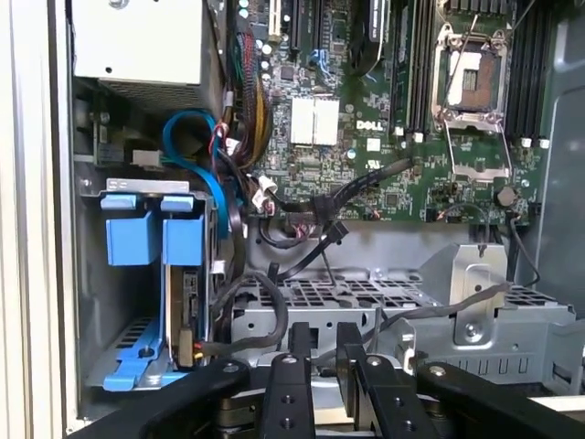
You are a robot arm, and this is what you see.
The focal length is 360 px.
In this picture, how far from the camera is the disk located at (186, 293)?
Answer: 8.4 inches.
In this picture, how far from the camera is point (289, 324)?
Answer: 10.8 inches.
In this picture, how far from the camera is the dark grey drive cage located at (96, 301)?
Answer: 8.9 inches.
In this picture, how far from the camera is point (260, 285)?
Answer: 12.5 inches.
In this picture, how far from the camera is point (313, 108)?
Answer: 13.0 inches.
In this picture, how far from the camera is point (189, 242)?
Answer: 8.1 inches.
